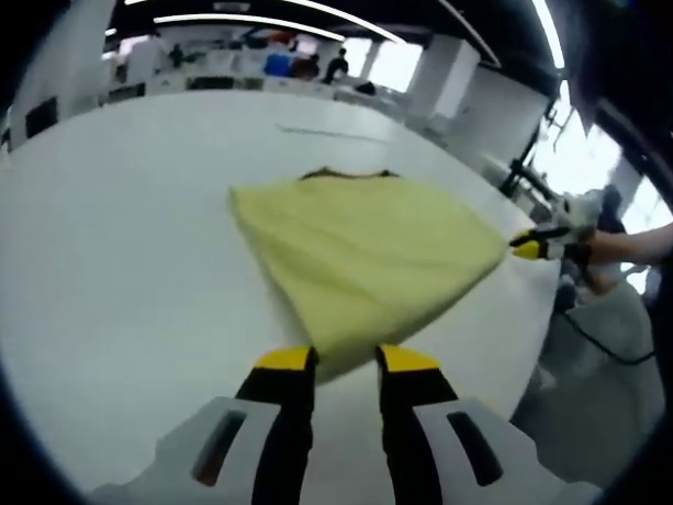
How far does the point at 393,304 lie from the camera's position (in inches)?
6.74

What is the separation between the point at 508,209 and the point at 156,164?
84.5 centimetres

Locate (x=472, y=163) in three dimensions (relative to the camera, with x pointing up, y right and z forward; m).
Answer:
(1.915, 2.904, 4.123)

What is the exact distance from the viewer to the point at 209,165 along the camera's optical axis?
0.853 feet

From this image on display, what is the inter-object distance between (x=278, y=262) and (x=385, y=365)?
0.115 meters

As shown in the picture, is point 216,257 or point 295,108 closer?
point 216,257

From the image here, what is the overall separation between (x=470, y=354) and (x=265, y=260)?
19.0 centimetres

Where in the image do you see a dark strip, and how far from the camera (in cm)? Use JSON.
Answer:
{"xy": [345, 174], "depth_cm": 32.6}

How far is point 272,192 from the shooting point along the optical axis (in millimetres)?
240

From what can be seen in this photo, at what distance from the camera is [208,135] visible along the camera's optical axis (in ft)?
1.078

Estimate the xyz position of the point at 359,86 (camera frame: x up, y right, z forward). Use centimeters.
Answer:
(217.9, 28.6, 249.1)

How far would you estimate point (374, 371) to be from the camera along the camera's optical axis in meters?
0.136

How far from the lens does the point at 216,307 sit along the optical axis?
0.138m

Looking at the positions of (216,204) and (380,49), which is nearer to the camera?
(216,204)

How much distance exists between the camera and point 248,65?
1.608 m

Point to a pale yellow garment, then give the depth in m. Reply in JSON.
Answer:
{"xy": [367, 256], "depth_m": 0.206}

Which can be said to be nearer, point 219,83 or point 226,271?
point 226,271

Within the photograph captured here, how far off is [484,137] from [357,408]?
5.346 meters

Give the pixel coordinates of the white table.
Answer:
[114,267]

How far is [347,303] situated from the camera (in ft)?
0.530
